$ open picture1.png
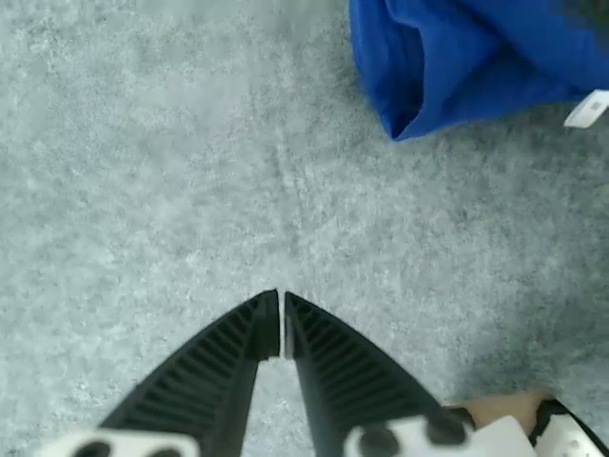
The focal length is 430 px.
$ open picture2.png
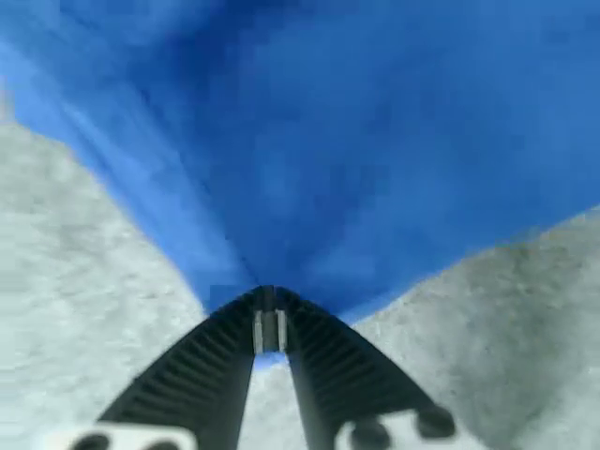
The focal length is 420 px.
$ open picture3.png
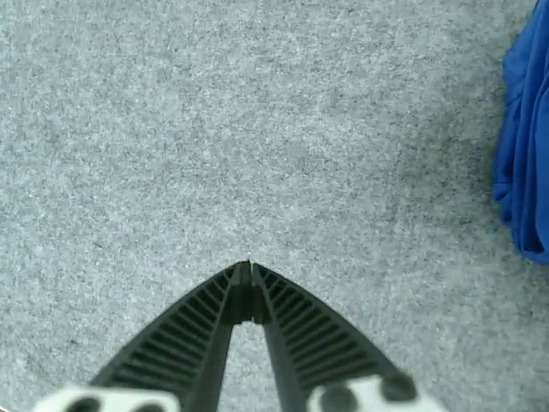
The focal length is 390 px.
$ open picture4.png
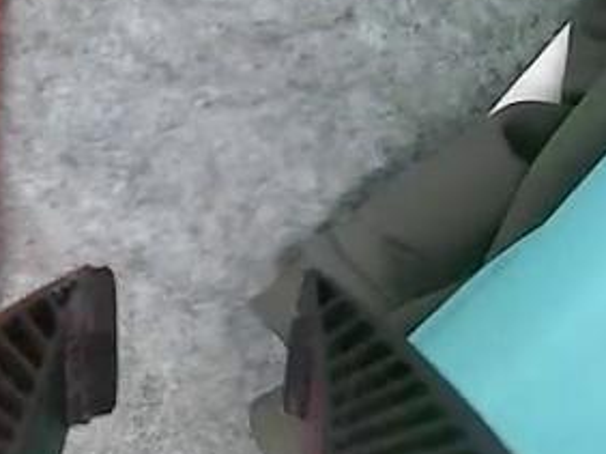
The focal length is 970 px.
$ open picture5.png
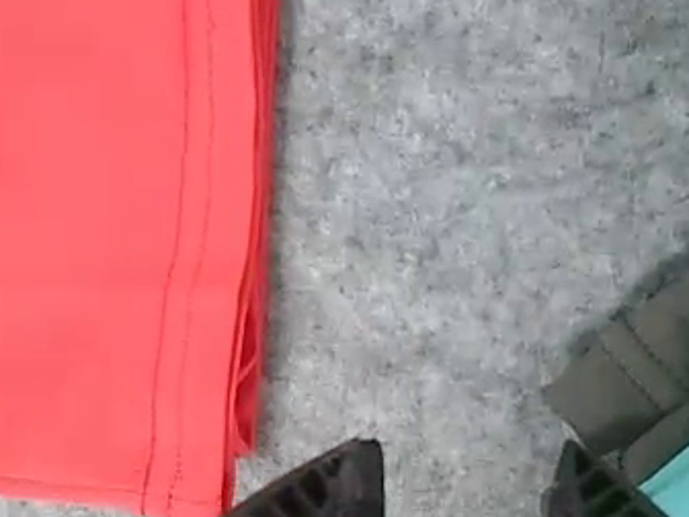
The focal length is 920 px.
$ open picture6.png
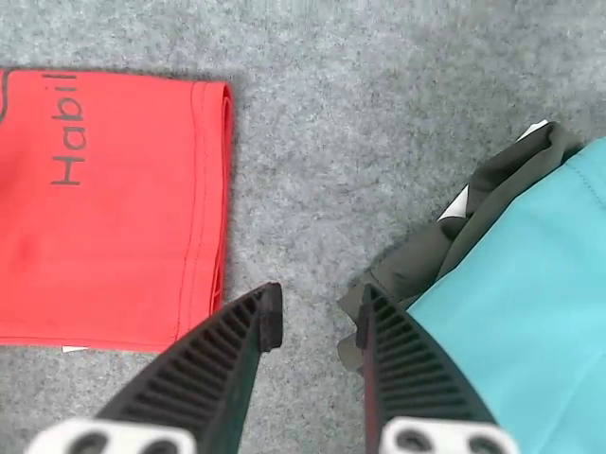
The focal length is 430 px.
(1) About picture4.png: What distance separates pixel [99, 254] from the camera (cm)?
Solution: 24.1 centimeters
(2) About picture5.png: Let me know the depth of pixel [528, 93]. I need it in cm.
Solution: 21.1 centimeters
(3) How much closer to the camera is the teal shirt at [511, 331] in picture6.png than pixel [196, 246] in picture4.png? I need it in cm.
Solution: 3.7 centimeters
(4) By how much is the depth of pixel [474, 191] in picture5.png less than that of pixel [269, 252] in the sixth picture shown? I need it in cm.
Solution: 3.5 centimeters
